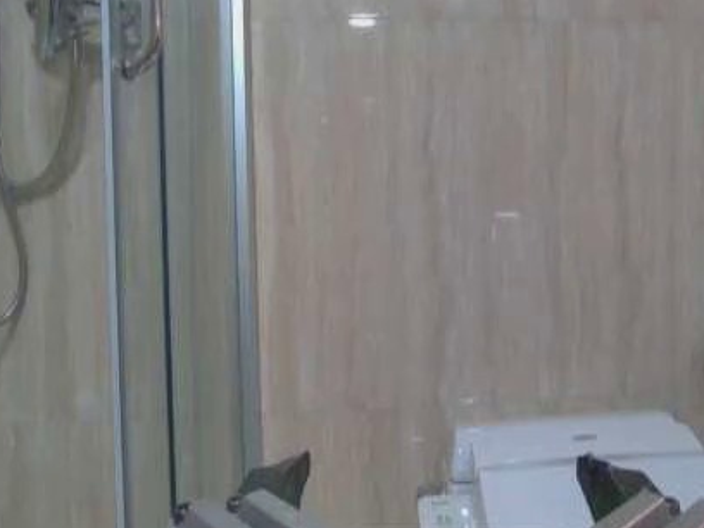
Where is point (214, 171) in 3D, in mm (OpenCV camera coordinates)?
(-257, -130, 1106)

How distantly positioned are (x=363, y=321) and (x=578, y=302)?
1.488 feet

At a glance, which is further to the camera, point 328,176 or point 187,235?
point 328,176

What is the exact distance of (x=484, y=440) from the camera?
938mm

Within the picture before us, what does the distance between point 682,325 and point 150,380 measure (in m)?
1.028

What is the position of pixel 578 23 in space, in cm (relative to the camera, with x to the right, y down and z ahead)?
(46.7, -37.4, 112.6)

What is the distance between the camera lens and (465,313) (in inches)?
44.93

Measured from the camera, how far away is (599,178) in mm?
1128

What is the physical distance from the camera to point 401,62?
1.151 meters

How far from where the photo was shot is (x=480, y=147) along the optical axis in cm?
114.0

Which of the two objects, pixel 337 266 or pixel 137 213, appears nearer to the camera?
pixel 137 213

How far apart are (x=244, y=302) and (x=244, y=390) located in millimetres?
130

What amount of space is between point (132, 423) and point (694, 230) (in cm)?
109.4

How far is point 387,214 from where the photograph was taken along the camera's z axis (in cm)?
115.1

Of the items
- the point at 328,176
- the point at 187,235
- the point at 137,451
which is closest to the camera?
the point at 137,451

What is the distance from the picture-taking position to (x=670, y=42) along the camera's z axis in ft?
3.655

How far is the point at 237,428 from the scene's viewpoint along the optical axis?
1.123m
